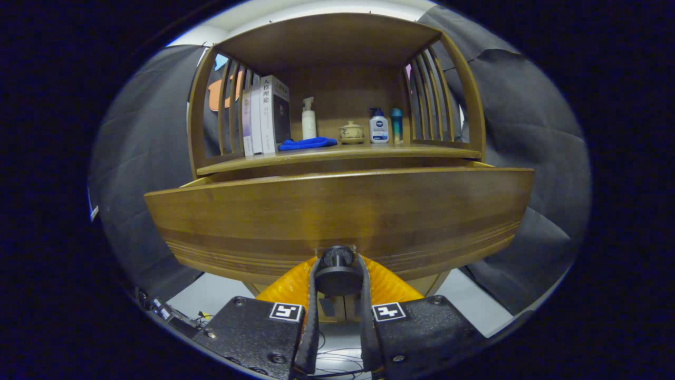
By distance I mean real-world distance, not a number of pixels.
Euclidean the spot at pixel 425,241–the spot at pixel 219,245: 22.2 cm
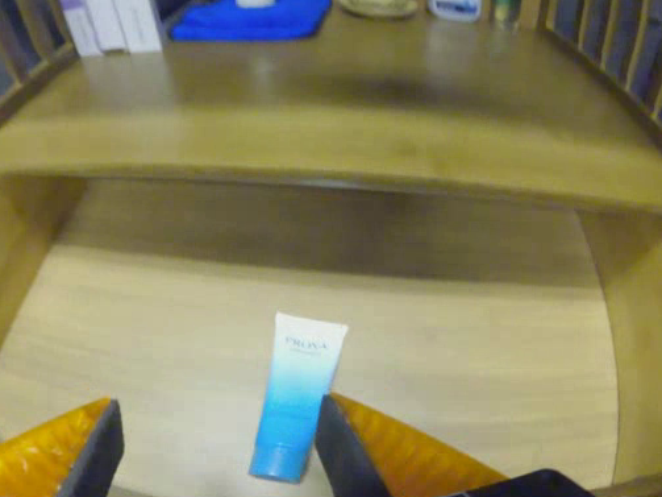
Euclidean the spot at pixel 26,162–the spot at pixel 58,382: 18.3 cm
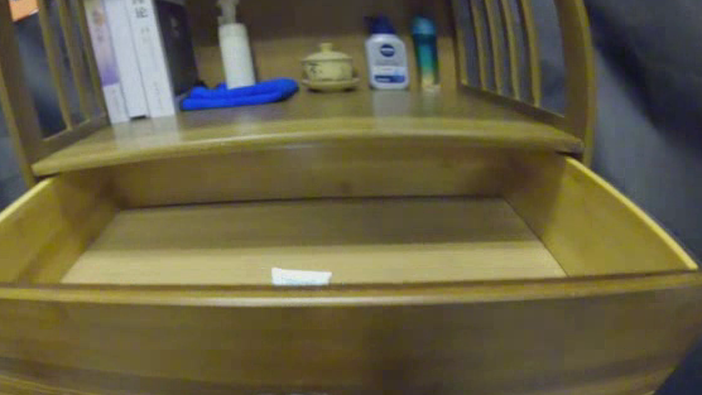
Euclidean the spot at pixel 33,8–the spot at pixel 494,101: 103.8 cm
